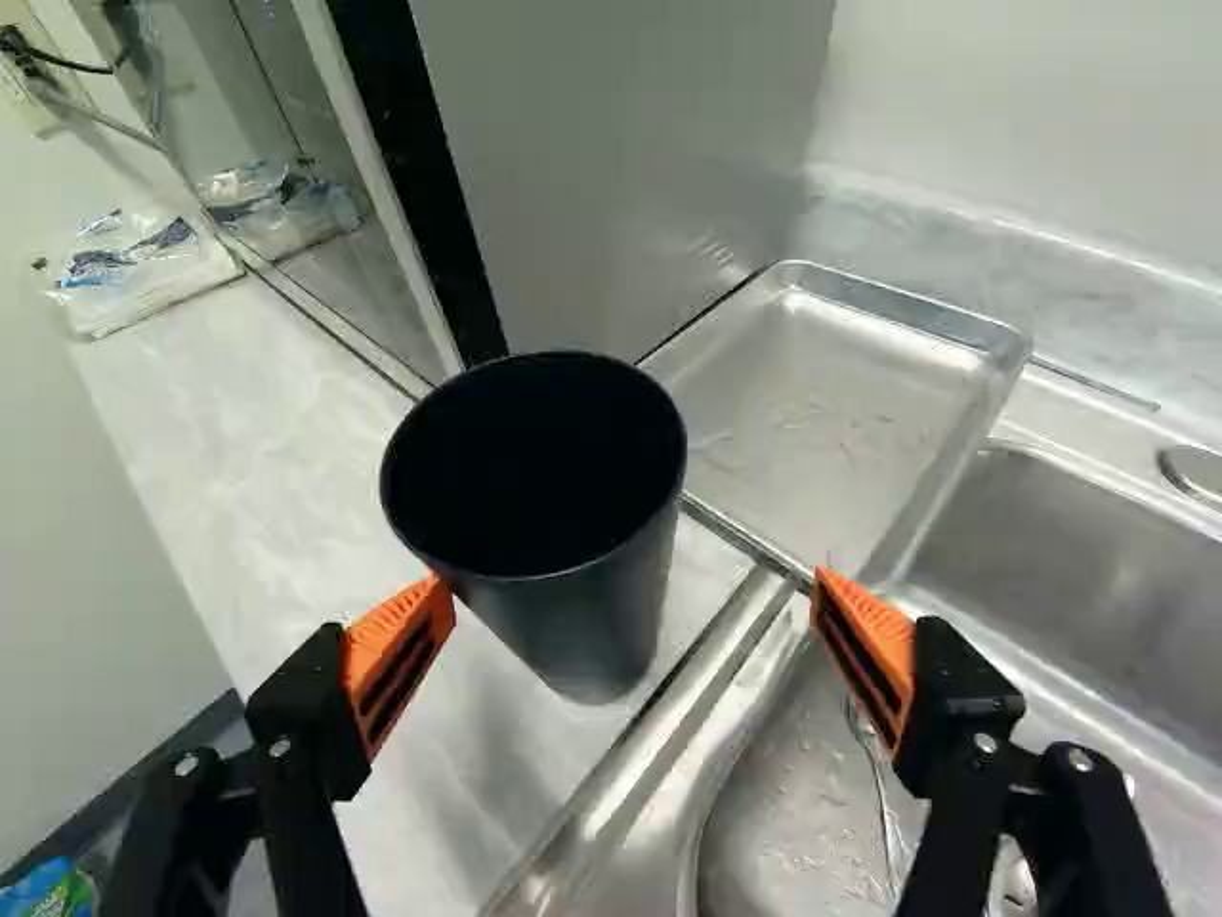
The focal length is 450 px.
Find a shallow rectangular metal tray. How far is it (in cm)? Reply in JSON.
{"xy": [841, 413], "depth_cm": 34.0}
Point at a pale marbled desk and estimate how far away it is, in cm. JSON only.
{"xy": [231, 440], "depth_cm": 34.6}
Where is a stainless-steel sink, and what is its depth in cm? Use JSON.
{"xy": [1116, 574], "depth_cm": 32.2}
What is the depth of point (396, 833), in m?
0.200
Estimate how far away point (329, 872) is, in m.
0.080
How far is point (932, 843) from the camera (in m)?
0.083
